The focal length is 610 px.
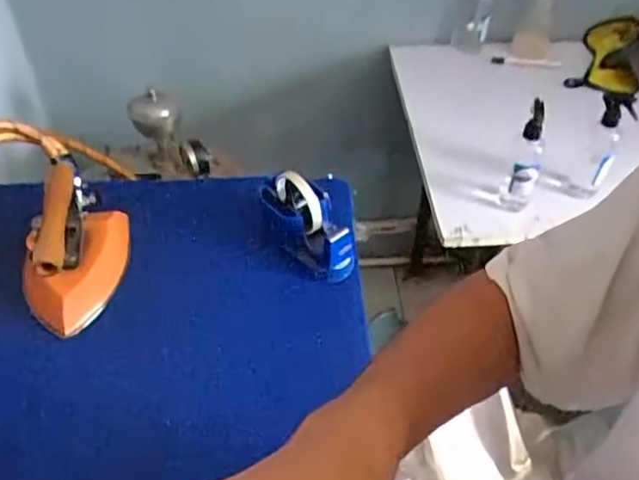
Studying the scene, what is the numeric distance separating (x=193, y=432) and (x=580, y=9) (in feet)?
3.836

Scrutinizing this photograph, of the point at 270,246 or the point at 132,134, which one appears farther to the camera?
the point at 132,134

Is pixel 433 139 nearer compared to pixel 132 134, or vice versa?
pixel 132 134

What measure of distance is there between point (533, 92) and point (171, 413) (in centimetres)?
98.9

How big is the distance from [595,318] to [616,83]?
111.7 centimetres

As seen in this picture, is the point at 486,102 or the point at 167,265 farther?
the point at 486,102

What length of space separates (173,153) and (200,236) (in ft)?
1.415

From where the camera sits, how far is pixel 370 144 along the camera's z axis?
1.661m

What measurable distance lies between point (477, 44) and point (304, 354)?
821 mm

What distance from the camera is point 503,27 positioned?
1.298m

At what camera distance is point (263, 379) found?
0.850 meters

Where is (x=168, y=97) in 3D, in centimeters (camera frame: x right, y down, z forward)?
(-28.8, -27.2, 116.2)

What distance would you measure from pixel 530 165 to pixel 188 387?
1.971ft

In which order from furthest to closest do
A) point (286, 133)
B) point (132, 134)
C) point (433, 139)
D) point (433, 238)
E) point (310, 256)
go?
point (433, 238), point (286, 133), point (433, 139), point (132, 134), point (310, 256)

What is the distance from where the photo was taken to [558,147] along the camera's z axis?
128.0cm

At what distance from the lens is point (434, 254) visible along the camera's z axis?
72.77 inches

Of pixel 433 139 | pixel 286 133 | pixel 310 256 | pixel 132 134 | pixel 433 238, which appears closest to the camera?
pixel 310 256

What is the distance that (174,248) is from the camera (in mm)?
821

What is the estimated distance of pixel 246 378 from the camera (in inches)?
33.33

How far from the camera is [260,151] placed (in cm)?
150.3

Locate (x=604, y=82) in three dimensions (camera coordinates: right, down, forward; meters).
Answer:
(0.597, -0.331, 1.286)

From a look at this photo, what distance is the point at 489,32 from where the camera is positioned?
130.2 cm

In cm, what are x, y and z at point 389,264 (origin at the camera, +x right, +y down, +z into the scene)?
(20.9, 7.3, 184.9)
